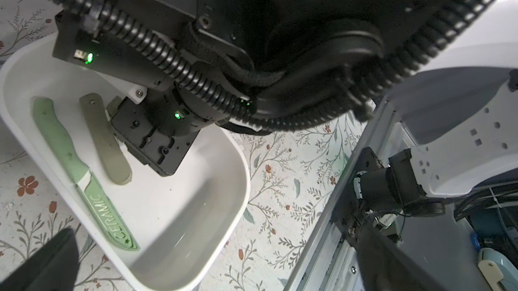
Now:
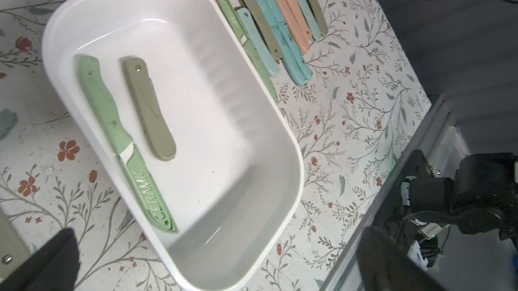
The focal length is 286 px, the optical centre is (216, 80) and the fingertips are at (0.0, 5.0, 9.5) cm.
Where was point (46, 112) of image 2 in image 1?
[4, 152]
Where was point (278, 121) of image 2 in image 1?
[224, 136]
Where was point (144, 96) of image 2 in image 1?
[98, 127]
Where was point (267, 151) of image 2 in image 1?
[219, 164]
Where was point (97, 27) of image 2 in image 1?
[50, 70]
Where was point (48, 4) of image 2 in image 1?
[2, 56]
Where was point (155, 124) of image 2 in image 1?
[110, 153]
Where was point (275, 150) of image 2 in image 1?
[225, 162]
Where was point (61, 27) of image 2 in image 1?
[14, 74]
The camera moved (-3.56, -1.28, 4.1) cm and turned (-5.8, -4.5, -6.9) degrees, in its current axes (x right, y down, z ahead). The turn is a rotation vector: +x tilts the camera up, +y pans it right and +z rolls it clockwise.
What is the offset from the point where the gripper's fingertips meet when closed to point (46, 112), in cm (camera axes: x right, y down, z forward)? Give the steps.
Same point in image 1: (4, 152)
Lens distortion: small, but non-square pixels can throw off triangulation
Depth: about 24.1 cm
Right of the camera: about -14.3 cm
Down from the camera: about 2.5 cm
From the fingertips = (right, down, depth) - fingertips = (-14.3, 2.5, 24.1) - (0.0, 5.0, 9.5) = (-14.3, -2.5, 14.6) cm
Between the fingers? no
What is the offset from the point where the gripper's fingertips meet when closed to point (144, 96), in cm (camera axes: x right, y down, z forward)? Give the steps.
Same point in image 1: (98, 127)
Lens distortion: small
With the camera's turn undone = (98, 127) rotated by (5.8, 4.5, 6.9) degrees = (122, 84)
Shift in x = 122 - 144 = -22 px
Pixels from centre = 122 - 216 = -94 px
Depth = (focal length * move right - pixels from centre * move ahead) / shift = (286 * (-3.56) - (-94) * 4.1) / (-22) = (-1018.16 - (-385.4)) / (-22) = -632.76 / (-22) = 28.8 cm
Right of the camera = (x - centre x) * depth / focal length = (144 - 216) * 28.8 / 286 = -7.3 cm
Down from the camera = (y - centre y) * depth / focal length = (96 - 80) * 28.8 / 286 = 1.6 cm
From the fingertips = (right, down, depth) - fingertips = (-7.3, 1.6, 28.8) - (0.0, 5.0, 9.5) = (-7.3, -3.4, 19.3) cm
Between the fingers? no
